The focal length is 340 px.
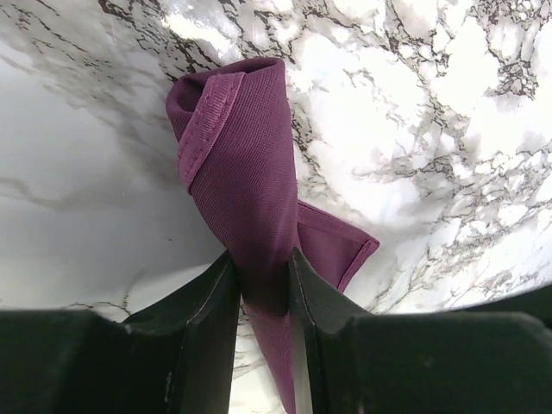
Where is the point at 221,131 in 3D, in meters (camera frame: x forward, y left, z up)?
(0.105, 0.018, 0.025)

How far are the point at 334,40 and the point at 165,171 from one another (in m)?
0.082

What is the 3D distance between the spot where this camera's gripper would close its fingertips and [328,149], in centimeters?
5.6

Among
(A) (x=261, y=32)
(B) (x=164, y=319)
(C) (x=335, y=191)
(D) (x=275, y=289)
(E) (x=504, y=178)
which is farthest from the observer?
(E) (x=504, y=178)

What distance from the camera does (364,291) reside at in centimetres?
24.1

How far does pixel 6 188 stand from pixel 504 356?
118 millimetres

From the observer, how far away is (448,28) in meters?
0.162

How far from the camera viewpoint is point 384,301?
0.268 metres

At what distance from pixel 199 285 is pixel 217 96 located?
0.187 ft

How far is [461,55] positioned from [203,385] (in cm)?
19.5

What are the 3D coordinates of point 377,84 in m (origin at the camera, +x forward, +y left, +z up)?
(0.154, -0.045, 0.058)

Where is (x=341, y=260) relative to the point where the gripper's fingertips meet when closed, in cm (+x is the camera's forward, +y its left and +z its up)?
(5.4, -4.4, -1.1)

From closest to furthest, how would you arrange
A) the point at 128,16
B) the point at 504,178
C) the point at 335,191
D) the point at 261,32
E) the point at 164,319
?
the point at 164,319
the point at 128,16
the point at 261,32
the point at 335,191
the point at 504,178

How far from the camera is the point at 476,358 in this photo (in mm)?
30

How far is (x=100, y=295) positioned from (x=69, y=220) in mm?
35

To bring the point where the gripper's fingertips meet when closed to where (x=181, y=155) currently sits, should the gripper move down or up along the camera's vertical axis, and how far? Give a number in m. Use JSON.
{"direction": "up", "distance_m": 0.037}

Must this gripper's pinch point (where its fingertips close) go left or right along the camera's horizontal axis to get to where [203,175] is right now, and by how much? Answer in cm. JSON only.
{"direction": "left", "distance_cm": 1.8}

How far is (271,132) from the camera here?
0.114 meters

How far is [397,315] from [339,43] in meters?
0.126

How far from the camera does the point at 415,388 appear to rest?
0.029m

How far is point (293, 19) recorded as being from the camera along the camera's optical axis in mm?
117

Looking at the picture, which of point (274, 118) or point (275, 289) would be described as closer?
point (274, 118)

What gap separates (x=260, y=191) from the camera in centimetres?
11.7

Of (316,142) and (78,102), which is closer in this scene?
(78,102)

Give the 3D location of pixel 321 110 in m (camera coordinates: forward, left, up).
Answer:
(0.143, -0.018, 0.043)

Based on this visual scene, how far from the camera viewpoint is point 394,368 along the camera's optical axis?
1.17 inches

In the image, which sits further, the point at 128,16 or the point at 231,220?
the point at 231,220
